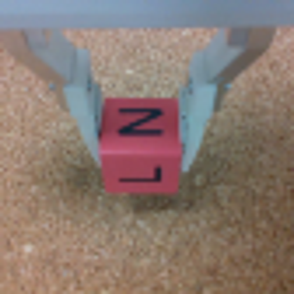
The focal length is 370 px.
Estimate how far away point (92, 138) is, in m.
0.163
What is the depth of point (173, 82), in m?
0.254
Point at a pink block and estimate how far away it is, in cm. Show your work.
Position in the image: (141, 148)
Endpoints: (103, 145), (180, 145)
Apparent span = 180 - 103 = 77 px
Actual span ≈ 3.3 cm
Distance from the camera = focal length * actual span / apparent span = 370 * 3.3 / 77 = 15.9 cm
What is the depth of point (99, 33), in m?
0.288
